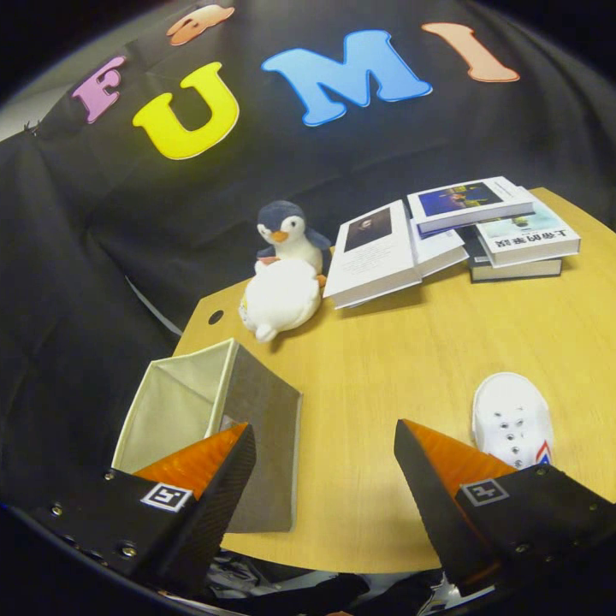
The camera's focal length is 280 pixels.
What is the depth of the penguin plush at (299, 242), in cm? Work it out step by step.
True size ≈ 15.5 cm
Opposite edges: (259, 233), (329, 249)
Apparent size = √((329 - 259)² + (249 - 233)²) = 72 px
Distance from the camera = focal length · true size / apparent size = 280 · 15.5 / 72 = 60.3 cm
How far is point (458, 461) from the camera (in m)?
0.09
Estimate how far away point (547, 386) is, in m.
0.26
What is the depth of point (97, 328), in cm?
77.2
